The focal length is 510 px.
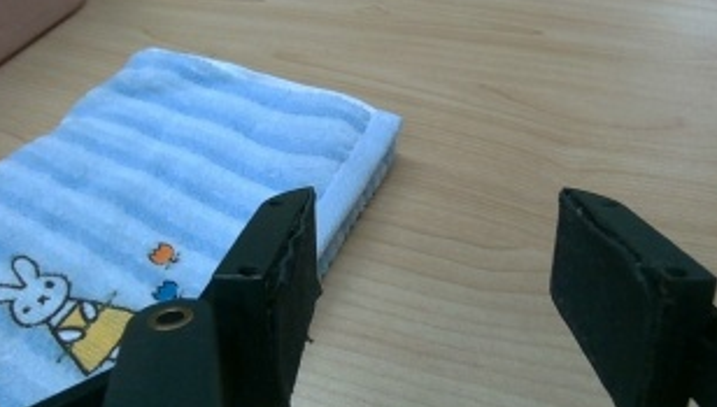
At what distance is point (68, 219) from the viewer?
7.86 inches

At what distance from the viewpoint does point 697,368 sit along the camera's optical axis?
68 millimetres

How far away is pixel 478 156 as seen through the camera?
0.731ft

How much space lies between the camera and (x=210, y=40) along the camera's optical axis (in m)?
0.300

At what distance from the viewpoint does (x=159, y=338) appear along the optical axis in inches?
2.56

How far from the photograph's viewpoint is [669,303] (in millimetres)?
65

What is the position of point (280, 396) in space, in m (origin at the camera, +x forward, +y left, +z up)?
(0.075, 0.011, -0.028)

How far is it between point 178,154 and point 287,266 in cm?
15.8

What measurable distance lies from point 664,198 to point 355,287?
13.2 cm

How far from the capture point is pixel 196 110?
9.23 inches

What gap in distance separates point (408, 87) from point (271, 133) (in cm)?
7.9

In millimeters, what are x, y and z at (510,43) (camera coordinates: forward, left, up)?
(276, -85, 90)

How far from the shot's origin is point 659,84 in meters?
0.244

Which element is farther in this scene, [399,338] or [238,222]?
[238,222]

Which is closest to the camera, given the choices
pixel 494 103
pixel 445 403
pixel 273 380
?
pixel 273 380

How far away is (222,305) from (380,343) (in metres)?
0.110

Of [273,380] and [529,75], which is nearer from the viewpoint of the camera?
[273,380]
